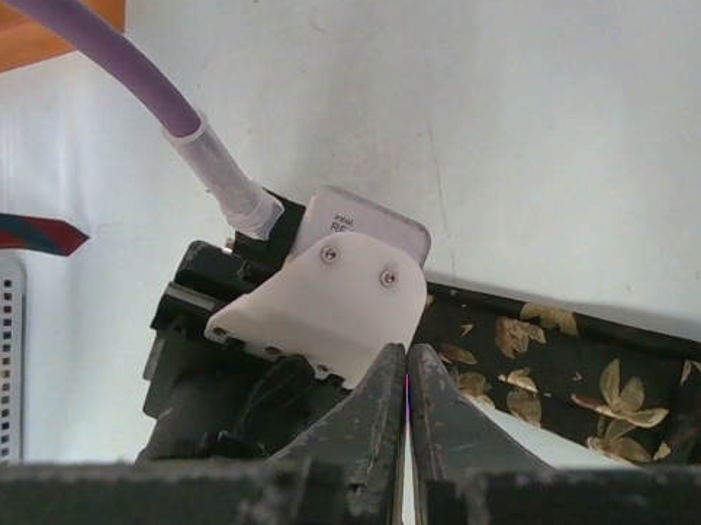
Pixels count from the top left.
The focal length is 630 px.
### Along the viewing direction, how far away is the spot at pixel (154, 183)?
About 0.47 m from the camera.

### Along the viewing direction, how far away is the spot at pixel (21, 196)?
About 0.56 m from the camera.

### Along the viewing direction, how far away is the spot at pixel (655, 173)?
About 0.28 m from the camera.

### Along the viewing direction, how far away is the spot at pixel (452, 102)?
About 0.34 m from the camera.

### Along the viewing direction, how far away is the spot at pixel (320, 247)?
About 0.19 m from the camera.

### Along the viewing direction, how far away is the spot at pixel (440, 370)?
About 0.12 m from the camera.

